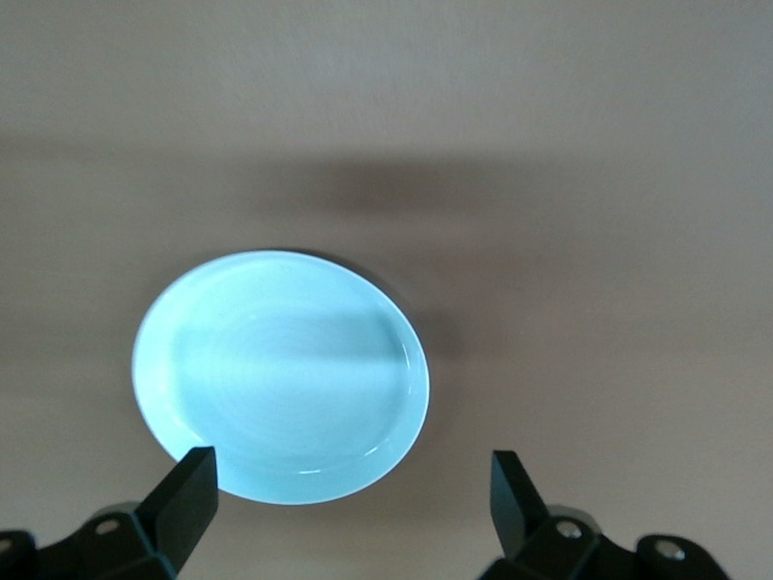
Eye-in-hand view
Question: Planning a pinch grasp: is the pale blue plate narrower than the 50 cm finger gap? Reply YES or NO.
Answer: YES.

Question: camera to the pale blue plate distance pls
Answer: 31 cm.

